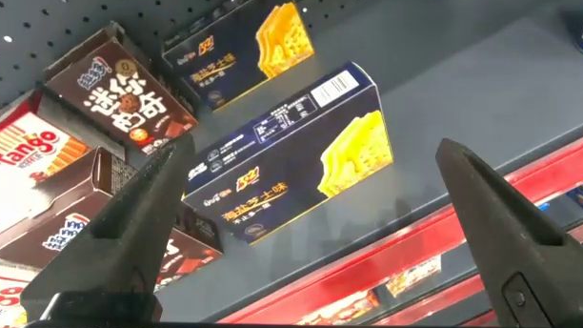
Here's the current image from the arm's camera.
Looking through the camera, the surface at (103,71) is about 33.4 cm away.
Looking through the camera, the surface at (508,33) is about 32.7 cm away.
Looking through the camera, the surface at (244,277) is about 29.6 cm away.
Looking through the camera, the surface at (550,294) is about 6.9 cm away.
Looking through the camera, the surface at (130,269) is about 7.8 cm away.
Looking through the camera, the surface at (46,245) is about 22.0 cm away.
